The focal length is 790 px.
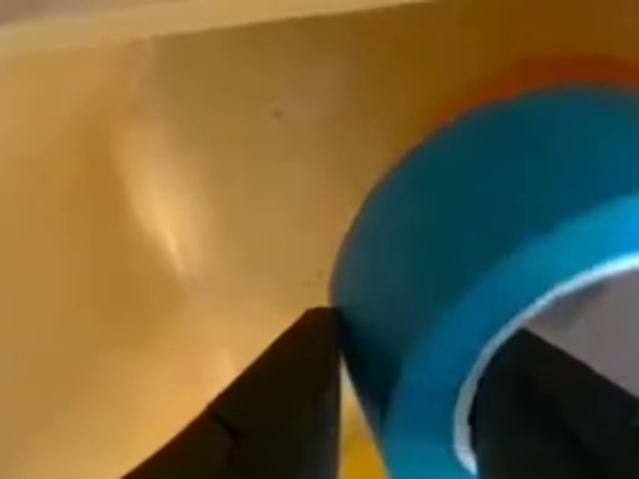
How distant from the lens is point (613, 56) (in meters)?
0.14

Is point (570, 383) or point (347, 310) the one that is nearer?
point (570, 383)

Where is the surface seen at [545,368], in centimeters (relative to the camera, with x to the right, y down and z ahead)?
(2.4, 1.4, 8.4)

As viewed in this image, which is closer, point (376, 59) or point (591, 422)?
point (591, 422)

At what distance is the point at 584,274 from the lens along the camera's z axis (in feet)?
0.27

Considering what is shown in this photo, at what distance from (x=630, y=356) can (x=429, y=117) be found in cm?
6.0

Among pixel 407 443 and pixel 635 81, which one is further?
pixel 635 81

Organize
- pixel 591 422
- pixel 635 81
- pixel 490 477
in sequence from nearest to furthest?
pixel 591 422 < pixel 490 477 < pixel 635 81

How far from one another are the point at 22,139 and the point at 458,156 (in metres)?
0.07

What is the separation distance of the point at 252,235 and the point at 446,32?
58 millimetres

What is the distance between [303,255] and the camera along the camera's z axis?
166mm

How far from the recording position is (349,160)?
0.15 meters

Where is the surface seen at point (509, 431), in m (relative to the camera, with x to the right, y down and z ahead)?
(0.020, 0.021, 0.085)

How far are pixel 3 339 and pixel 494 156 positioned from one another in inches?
3.24

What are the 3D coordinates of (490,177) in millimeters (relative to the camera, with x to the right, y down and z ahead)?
(19, -7, 88)

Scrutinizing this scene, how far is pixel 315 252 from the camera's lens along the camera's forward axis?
0.542 feet

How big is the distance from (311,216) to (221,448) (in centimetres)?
9.6

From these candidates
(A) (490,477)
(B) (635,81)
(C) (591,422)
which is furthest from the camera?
(B) (635,81)

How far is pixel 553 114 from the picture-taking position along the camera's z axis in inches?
3.61

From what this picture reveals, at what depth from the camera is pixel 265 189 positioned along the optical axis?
0.16 metres

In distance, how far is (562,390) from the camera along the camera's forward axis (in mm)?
78

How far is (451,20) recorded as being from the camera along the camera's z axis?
136 millimetres

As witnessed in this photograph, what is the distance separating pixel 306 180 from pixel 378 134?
1.8 cm
